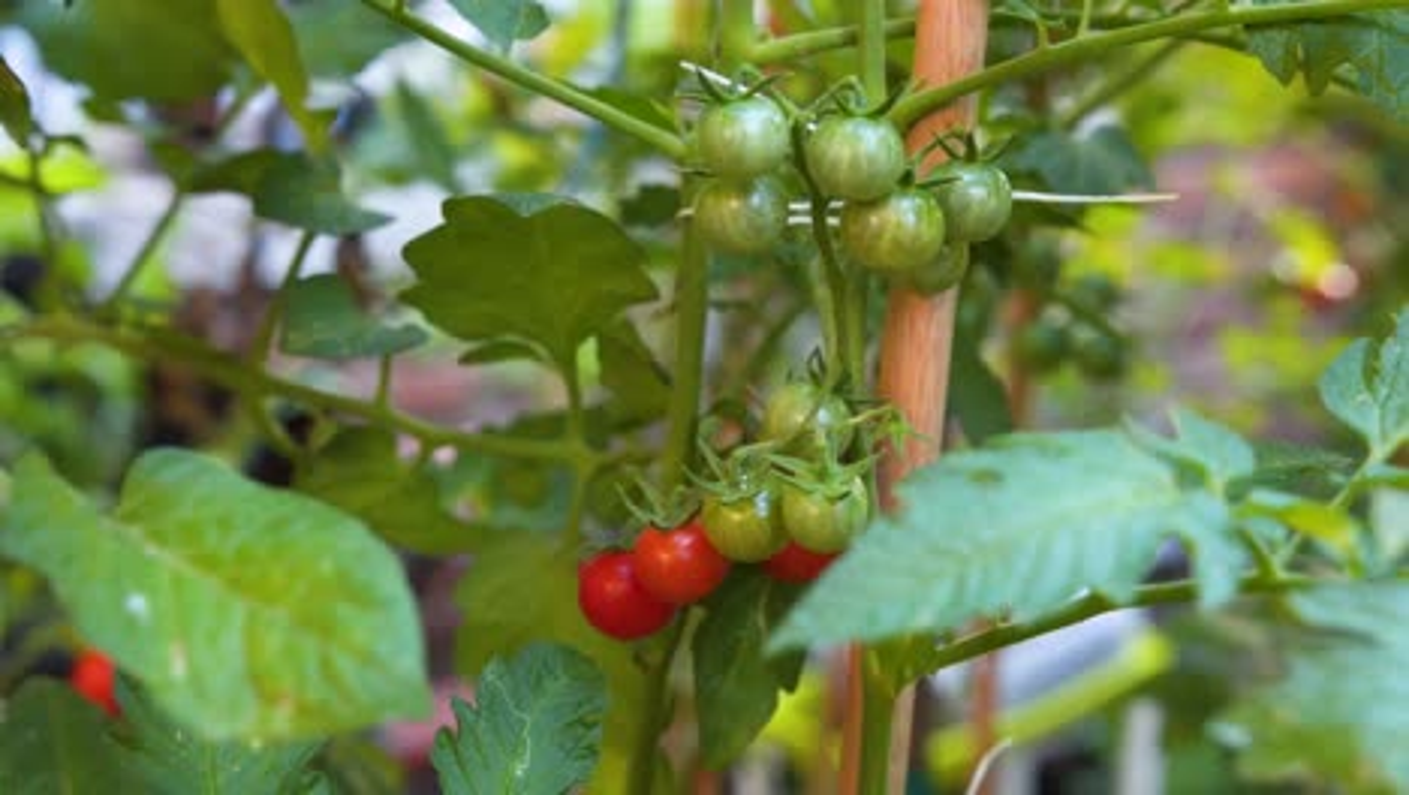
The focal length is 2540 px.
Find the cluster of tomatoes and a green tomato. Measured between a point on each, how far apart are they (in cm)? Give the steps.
Cluster of tomatoes: at (847, 179), depth ≈ 64.1 cm
Green tomato: at (895, 230), depth ≈ 65.3 cm
Difference in the image plane ≈ 1.8 cm
Depth difference = 65.3 − 64.1 = 1.2 cm
Straight-line distance = √(difference in the image plane² + depth difference²) = √(1.8² + 1.2²) = 2.2 cm
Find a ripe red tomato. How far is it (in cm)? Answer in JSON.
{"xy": [618, 597], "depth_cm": 73.2}
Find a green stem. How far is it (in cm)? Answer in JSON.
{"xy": [1097, 609], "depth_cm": 62.1}
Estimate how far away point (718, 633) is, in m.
0.733
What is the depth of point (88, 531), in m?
0.579
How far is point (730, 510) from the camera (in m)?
0.683
